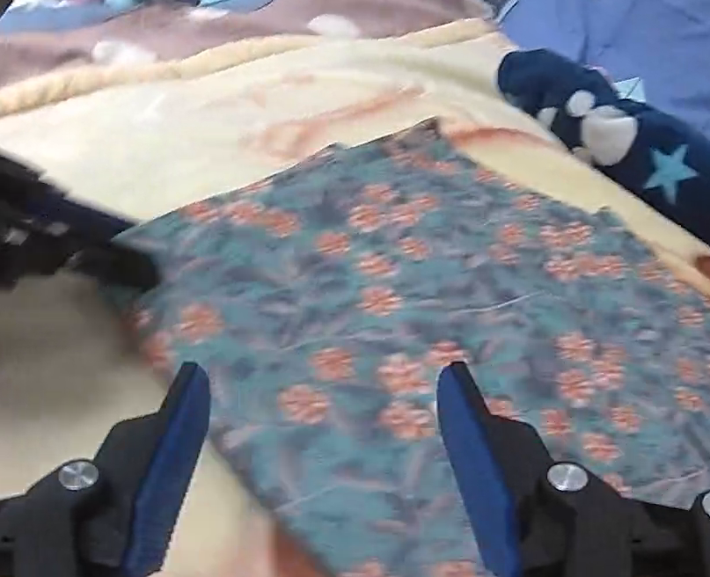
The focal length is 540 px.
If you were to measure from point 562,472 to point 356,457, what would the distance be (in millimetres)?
133

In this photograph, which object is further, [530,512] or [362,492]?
[362,492]

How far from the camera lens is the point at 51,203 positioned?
0.217 m

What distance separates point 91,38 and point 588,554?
0.631 metres

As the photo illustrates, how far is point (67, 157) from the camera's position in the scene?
328mm

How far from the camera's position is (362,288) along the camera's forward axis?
0.276 m

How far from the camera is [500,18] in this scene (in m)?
1.020

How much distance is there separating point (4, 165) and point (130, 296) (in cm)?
8.9

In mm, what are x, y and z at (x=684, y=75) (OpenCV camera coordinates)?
(686, -415, 893)

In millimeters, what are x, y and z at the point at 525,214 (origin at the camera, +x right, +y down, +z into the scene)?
(119, -50, 360)

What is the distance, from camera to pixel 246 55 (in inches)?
20.79

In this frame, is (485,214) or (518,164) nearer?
(485,214)

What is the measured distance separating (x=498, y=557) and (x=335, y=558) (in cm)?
11.3

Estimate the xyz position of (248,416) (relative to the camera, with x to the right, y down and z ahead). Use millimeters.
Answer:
(-42, 52, 210)

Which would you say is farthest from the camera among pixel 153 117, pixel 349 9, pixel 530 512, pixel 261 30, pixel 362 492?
pixel 349 9

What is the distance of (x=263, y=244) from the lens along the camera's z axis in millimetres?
273

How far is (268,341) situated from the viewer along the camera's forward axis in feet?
0.781

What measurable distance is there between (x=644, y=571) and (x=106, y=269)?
0.207 meters

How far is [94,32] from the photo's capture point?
516mm

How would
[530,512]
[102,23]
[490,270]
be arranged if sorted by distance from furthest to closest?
[102,23] → [490,270] → [530,512]

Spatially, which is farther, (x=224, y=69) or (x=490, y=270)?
(x=224, y=69)

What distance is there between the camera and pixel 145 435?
89 millimetres

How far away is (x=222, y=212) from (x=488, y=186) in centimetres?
19.9
